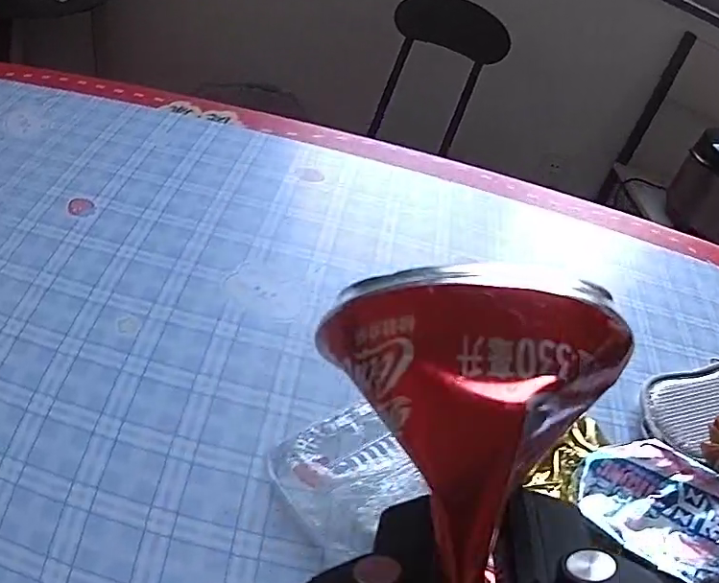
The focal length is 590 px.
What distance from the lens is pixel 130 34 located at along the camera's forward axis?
1.248 meters

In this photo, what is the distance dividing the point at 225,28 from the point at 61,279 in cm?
103.7

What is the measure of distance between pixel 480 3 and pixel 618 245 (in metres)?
0.873

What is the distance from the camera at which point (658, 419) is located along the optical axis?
1.337 ft

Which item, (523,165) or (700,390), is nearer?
(700,390)

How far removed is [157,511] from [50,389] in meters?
0.112

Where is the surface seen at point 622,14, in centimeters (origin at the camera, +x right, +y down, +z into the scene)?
(60.7, -68.5, 122.1)

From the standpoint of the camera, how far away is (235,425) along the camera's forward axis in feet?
1.181

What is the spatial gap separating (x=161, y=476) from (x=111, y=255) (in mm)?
194

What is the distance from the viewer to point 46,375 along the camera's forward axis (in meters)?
0.352

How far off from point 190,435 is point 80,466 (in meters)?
0.074

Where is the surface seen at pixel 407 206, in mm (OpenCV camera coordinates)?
(45, -82, 569)

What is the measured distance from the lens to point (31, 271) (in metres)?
0.410

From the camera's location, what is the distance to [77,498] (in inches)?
11.82

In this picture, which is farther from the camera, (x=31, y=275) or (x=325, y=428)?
(x=31, y=275)

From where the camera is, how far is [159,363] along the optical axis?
1.251 ft

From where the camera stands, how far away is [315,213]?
1.743ft

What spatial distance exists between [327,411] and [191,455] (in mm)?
95

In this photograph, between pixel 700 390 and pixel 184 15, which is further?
pixel 184 15

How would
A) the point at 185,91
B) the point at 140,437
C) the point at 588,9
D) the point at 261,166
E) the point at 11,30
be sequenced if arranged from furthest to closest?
the point at 185,91
the point at 588,9
the point at 11,30
the point at 261,166
the point at 140,437

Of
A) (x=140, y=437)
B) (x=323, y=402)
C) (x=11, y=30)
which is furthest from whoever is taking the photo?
(x=11, y=30)

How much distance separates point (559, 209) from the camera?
0.633 metres

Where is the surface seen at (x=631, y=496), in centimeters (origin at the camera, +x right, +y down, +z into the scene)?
(15.7, 12.2, 30.8)
